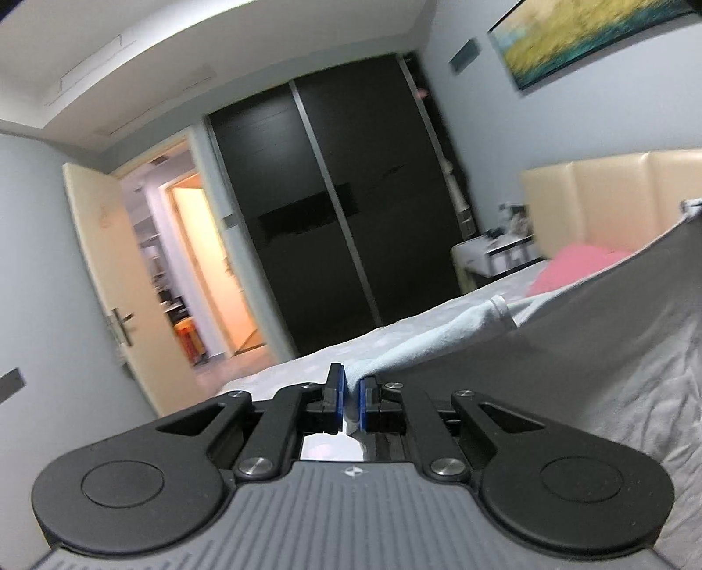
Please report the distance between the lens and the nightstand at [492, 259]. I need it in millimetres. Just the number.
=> 1656
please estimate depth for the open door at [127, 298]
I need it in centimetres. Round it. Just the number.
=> 173
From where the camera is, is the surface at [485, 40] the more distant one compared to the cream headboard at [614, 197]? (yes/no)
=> Yes
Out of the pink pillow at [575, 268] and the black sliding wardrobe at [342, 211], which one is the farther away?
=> black sliding wardrobe
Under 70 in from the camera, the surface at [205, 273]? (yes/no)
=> No
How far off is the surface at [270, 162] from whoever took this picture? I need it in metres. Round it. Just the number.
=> 2.06
